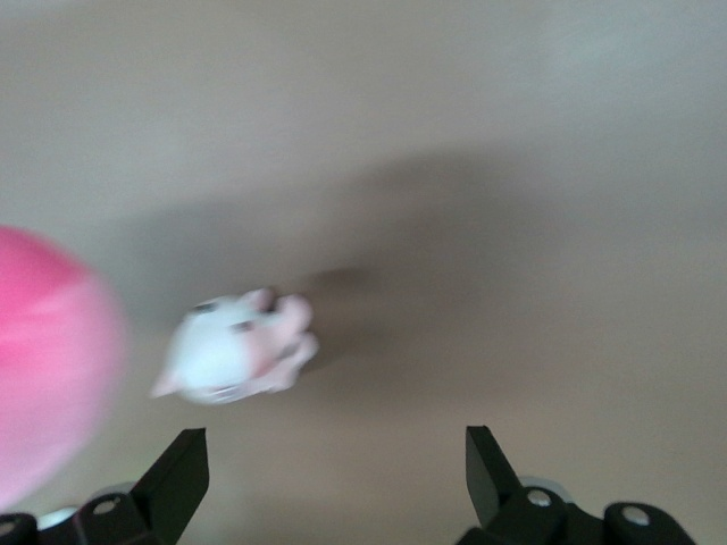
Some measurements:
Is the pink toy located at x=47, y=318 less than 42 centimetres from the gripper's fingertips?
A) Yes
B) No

A

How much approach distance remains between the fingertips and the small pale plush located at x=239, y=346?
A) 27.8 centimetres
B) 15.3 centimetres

A

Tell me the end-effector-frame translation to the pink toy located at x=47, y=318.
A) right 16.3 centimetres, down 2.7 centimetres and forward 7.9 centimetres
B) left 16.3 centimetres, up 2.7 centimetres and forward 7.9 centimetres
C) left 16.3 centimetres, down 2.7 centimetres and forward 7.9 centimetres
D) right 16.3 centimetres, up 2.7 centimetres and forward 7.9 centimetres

B

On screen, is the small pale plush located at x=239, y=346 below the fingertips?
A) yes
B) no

B

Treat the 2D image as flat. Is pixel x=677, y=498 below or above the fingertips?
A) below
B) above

A

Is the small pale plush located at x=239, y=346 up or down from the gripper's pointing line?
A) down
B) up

A

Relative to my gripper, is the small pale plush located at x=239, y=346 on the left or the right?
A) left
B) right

A

